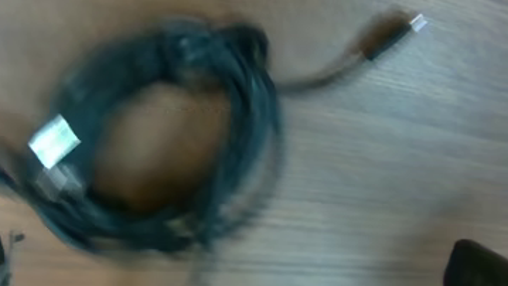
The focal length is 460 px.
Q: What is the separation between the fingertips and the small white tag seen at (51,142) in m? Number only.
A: 0.103
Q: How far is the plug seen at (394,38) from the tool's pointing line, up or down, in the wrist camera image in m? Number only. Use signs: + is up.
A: 0.007
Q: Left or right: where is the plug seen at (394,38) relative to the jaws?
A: right
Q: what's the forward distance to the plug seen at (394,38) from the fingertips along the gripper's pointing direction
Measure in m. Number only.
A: 0.123
